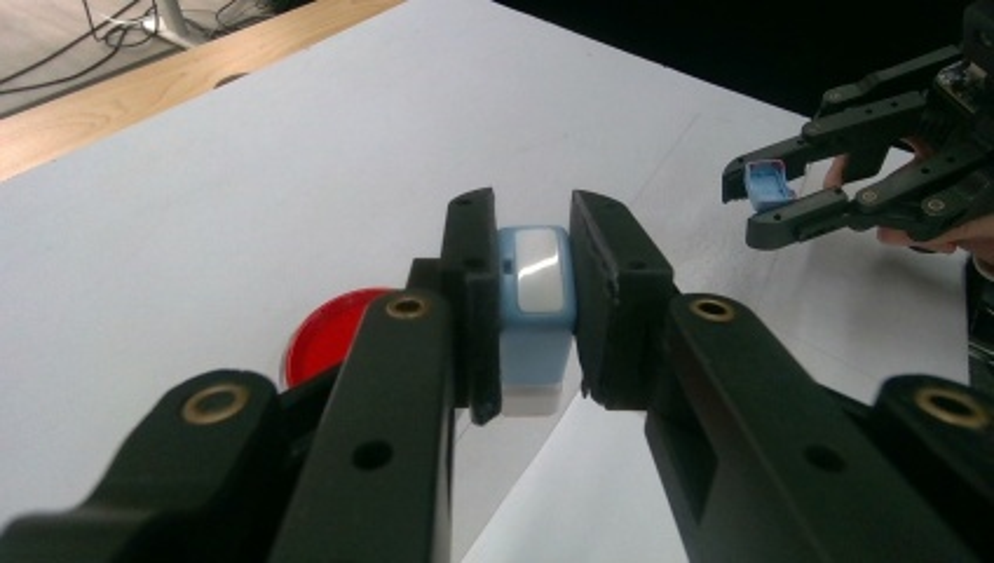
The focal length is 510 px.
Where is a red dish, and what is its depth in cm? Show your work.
Position in the image: (327, 336)
Edges: (286, 378), (377, 287)
Size in pixels = √((377 - 286)² + (378 - 287)²) = 129 px
Physical size ≈ 5.9 cm
Depth = focal length × physical size / size in pixels = 510 × 5.9 / 129 = 23.3 cm
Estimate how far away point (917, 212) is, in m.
0.21
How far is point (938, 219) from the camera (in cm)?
20.3
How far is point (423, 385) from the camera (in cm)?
6.2
